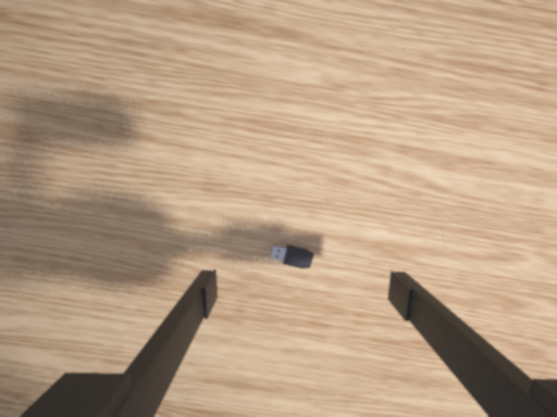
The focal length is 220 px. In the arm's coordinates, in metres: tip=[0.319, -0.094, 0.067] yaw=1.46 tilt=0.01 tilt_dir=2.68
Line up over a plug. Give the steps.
Plug: pixel (293, 255)
Spot straight below the gripper: (295, 248)
Offset right in the picture ≈ -0.002 m
Offset up in the picture ≈ -0.005 m
Picture right, in the arm's axes = (cos(yaw), sin(yaw)) = (cos(1.46), sin(1.46)) = (0.111, 0.994)
Picture up, in the arm's axes = (-sin(yaw), cos(yaw)) = (-0.994, 0.111)
Move = offset right × picture right + offset up × picture up = -0.002 × (0.111, 0.994) + (-0.005) × (-0.994, 0.111) = (0.005, -0.003) m
New position = tip + move = (0.319, -0.094) + (0.005, -0.003) = (0.324, -0.097) m
Distance to move = √(0.005² + (-0.003)²) = 0.006 m
Lined up already (within 0.02 m)? 0.006 < 0.02, so yes
